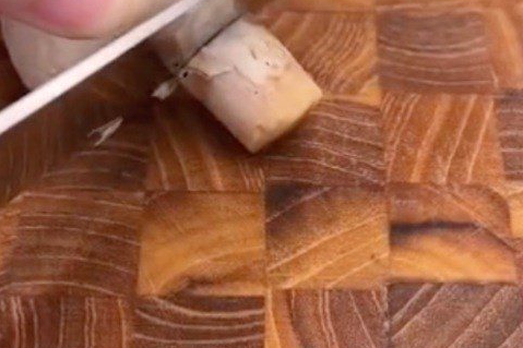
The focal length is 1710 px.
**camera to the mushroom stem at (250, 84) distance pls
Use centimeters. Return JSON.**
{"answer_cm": 28.4}

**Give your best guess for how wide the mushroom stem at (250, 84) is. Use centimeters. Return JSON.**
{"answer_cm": 1.7}

